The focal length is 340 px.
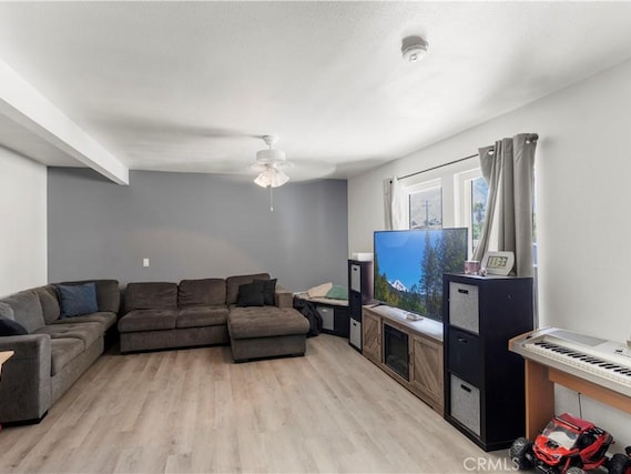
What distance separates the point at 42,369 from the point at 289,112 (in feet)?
9.17

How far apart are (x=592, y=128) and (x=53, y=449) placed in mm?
4105

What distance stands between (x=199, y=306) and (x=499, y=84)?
4.26 meters

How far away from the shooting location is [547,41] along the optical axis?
6.03 ft

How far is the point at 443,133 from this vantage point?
11.1 feet

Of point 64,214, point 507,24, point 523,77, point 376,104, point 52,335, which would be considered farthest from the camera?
point 64,214

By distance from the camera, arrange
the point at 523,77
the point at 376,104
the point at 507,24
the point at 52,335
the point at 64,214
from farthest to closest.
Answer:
1. the point at 64,214
2. the point at 52,335
3. the point at 376,104
4. the point at 523,77
5. the point at 507,24

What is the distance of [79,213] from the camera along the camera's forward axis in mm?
4718

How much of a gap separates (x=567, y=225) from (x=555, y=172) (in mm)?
387

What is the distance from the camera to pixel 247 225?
5.47 m

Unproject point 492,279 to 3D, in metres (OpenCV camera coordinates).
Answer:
(1.20, 0.29, 2.37)

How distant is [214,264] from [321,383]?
2750 mm

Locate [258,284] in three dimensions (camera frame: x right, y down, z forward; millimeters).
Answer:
(-824, 689, 4907)

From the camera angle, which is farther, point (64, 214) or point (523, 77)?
point (64, 214)

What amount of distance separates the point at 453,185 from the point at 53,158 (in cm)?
468

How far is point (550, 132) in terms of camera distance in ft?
8.27

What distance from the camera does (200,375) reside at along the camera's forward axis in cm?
348

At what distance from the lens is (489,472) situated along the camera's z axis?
2116 mm

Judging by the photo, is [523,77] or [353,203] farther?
[353,203]

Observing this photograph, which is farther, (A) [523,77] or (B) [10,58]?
(A) [523,77]

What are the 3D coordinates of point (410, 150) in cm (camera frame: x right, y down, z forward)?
(110, -100, 402)

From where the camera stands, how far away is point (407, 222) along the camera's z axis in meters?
4.39

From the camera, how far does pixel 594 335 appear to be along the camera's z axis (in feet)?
7.39
